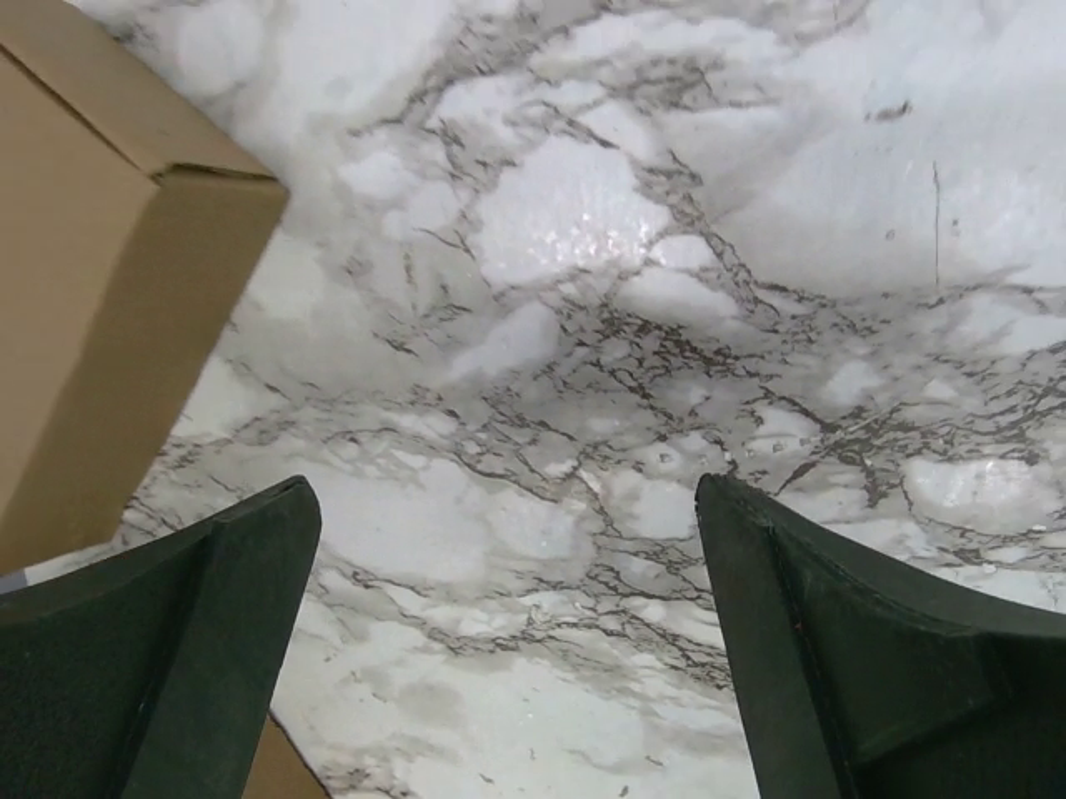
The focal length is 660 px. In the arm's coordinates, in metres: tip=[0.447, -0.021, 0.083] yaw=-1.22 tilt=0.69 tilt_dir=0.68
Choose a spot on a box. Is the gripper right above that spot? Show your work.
Box: at (139, 217)
Where the gripper would land: (568, 419)
Gap right in the picture: about -0.104 m
Gap up in the picture: about 0.062 m
Picture right, in the arm's axes = (cos(yaw), sin(yaw)) = (cos(-1.22), sin(-1.22)) = (0.344, -0.939)
Picture up, in the arm's axes = (-sin(yaw), cos(yaw)) = (0.939, 0.344)
Move = gap right * picture right + gap up * picture up = -0.104 * (0.344, -0.939) + 0.062 * (0.939, 0.344) = (0.022, 0.119) m
New position = tip + move = (0.447, -0.021) + (0.022, 0.119) = (0.469, 0.098) m
Length of the move = sqrt(0.022^2 + 0.119^2) = 0.121 m
Lined up (within 0.02 m)? 0.121 >= 0.02, so no
